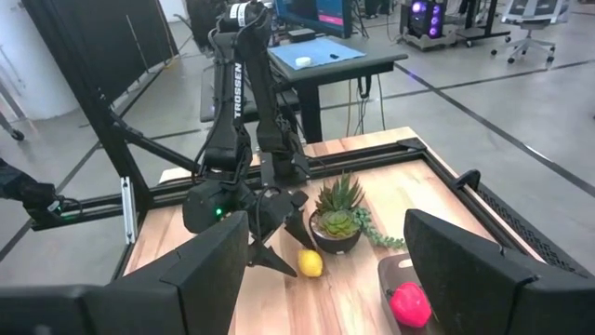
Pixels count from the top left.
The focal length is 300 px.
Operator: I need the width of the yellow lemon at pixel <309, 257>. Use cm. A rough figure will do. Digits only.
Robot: 4
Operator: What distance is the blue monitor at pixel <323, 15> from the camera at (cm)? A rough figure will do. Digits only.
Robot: 99
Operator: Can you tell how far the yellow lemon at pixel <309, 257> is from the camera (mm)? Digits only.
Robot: 534
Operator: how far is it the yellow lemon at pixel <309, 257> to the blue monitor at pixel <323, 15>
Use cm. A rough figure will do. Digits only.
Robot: 80
